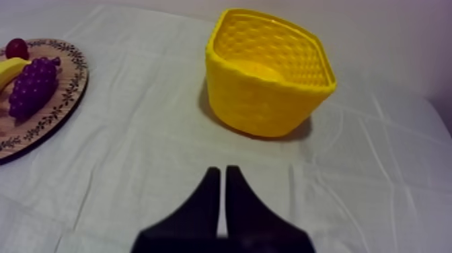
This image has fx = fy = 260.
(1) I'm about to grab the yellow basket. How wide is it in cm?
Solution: 16.0 cm
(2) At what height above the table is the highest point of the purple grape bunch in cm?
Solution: 5.1 cm
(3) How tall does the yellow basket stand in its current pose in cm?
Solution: 10.9 cm
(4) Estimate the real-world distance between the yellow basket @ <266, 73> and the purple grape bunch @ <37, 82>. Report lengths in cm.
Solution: 39.9 cm
